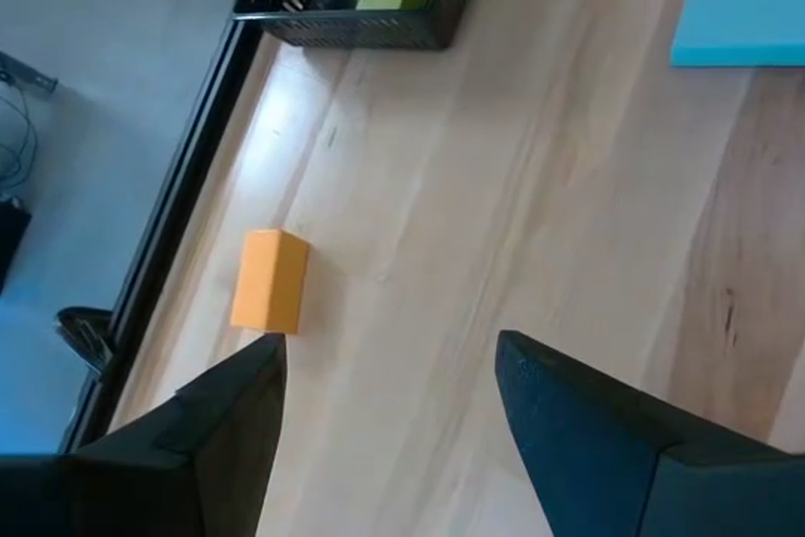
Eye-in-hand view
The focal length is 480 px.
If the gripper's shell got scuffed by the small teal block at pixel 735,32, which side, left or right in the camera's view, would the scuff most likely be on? right
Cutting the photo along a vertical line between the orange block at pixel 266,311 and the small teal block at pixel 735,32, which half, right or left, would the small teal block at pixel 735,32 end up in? right
